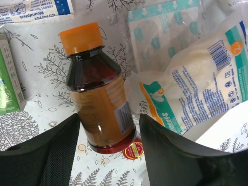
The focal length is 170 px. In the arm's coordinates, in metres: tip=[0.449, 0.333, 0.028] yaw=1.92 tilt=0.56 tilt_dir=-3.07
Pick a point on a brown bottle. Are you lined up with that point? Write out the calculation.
Brown bottle: at (99, 97)
Spot straight below the gripper: (109, 115)
Error right in the image ~ -0.012 m
Error up in the image ~ 0.030 m
Image right, in the arm's axes = (cos(yaw), sin(yaw)) = (cos(1.92), sin(1.92)) = (-0.342, 0.940)
Image up, in the arm's axes = (-sin(yaw), cos(yaw)) = (-0.940, -0.342)
Move = error right * image right + error up * image up = -0.012 * (-0.342, 0.940) + 0.030 * (-0.940, -0.342) = (-0.024, -0.022) m
New position = tip + move = (0.449, 0.333) + (-0.024, -0.022) = (0.425, 0.311) m
Length of the move = sqrt((-0.024)**2 + (-0.022)**2) = 0.033 m
Lined up (within 0.02 m)? 0.033 >= 0.02, so no
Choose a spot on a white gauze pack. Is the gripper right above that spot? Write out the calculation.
White gauze pack: at (201, 77)
Spot straight below the gripper: (109, 115)
Error right in the image ~ 0.068 m
Error up in the image ~ 0.037 m
Image right, in the arm's axes = (cos(yaw), sin(yaw)) = (cos(1.92), sin(1.92)) = (-0.342, 0.940)
Image up, in the arm's axes = (-sin(yaw), cos(yaw)) = (-0.940, -0.342)
Move = error right * image right + error up * image up = 0.068 * (-0.342, 0.940) + 0.037 * (-0.940, -0.342) = (-0.058, 0.051) m
New position = tip + move = (0.449, 0.333) + (-0.058, 0.051) = (0.391, 0.384) m
Length of the move = sqrt((-0.058)**2 + 0.051**2) = 0.077 m
Lined up (within 0.02 m)? 0.077 >= 0.02, so no
